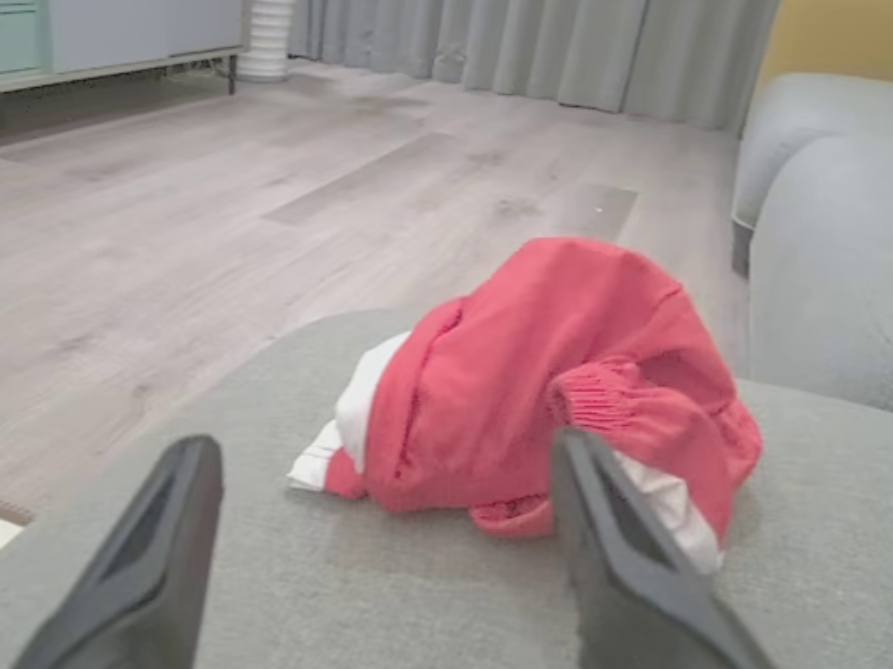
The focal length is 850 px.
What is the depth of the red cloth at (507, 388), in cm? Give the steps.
Actual size ~ 13.2 cm
Edge pixels: (378, 388), (734, 388)
Size in the image = 734 - 378 = 356 px
Distance = focal length * actual size / size in the image = 850 * 13.2 / 356 = 31.5 cm
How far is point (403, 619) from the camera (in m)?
0.29
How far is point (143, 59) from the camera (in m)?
2.52
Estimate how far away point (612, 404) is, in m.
0.27
